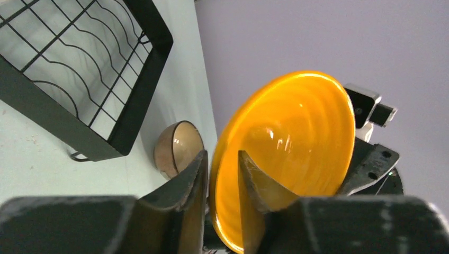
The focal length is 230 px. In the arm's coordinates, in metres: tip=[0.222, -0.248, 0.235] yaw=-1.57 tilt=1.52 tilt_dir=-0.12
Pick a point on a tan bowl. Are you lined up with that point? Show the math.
Tan bowl: pixel (180, 145)
Spot straight below the gripper: (6, 191)
Error right in the image ≈ 0.245 m
Error up in the image ≈ 0.163 m
Image right, in the arm's axes = (cos(yaw), sin(yaw)) = (cos(-1.57), sin(-1.57)) = (0.001, -1.000)
Image up, in the arm's axes = (-sin(yaw), cos(yaw)) = (1.000, 0.001)
Move = error right × image right + error up × image up = 0.245 × (0.001, -1.000) + 0.163 × (1.000, 0.001) = (0.163, -0.245) m
Goal = tip + move = (0.222, -0.248) + (0.163, -0.245) = (0.385, -0.493) m
Distance to move = √(0.163² + (-0.245)²) = 0.294 m
Lined up (within 0.02 m)? 0.294 ≥ 0.02, so no
